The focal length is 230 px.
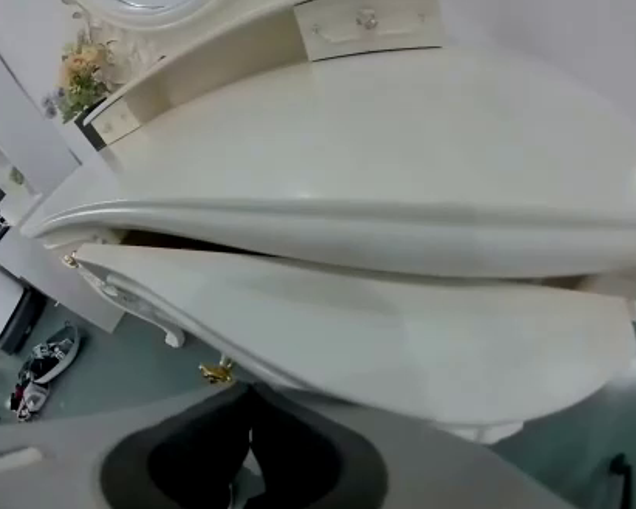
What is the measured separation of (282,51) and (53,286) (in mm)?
1334

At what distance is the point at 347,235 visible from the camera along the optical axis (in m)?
0.074

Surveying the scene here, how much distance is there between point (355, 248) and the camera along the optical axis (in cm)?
7.6

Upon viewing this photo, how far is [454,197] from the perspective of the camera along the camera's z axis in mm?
68

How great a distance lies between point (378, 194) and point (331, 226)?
0.018 m

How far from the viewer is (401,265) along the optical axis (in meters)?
0.080

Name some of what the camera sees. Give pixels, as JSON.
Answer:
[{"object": "open drawer", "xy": [375, 322]}, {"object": "small gold knob", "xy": [215, 370]}]

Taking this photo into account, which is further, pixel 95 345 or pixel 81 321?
pixel 81 321

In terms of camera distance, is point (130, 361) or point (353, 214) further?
point (130, 361)

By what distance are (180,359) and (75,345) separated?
89.0cm

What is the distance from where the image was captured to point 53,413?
23.91 inches

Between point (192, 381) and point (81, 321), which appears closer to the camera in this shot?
point (192, 381)

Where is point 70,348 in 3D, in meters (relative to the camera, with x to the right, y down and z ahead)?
(-1.482, 0.592, 0.846)

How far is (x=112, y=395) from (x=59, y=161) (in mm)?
1210

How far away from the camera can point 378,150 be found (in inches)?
3.68

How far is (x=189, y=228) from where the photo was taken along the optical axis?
0.099 meters

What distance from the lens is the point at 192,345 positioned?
2.836ft

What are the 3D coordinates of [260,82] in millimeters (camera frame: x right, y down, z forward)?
(-64, -234, 272)
